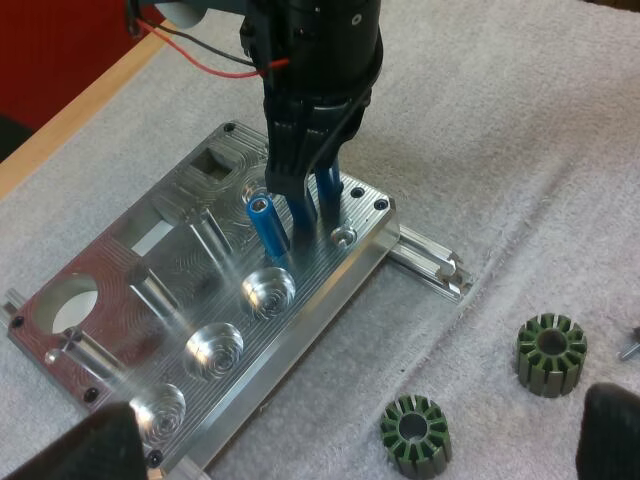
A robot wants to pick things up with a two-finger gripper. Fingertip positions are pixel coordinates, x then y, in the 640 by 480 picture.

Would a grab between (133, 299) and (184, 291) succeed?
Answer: Yes

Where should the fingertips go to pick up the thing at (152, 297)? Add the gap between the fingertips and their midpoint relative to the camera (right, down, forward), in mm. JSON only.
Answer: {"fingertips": [[134, 318], [181, 280]], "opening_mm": 39, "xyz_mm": [-115, 32, 404]}

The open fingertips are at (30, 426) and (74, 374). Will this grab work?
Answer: No

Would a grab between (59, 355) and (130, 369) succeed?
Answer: Yes

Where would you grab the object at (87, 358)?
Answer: [[73, 384], [117, 336]]

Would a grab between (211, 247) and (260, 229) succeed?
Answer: No

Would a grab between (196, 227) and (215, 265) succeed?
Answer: Yes

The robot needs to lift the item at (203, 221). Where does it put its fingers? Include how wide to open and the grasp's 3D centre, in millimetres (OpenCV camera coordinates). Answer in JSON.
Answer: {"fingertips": [[180, 249], [246, 242]], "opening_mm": 48, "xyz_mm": [-82, -3, 420]}

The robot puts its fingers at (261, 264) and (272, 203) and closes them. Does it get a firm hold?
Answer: Yes

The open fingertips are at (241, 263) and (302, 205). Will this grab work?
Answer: Yes

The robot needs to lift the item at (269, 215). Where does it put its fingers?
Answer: [[245, 245], [298, 220]]

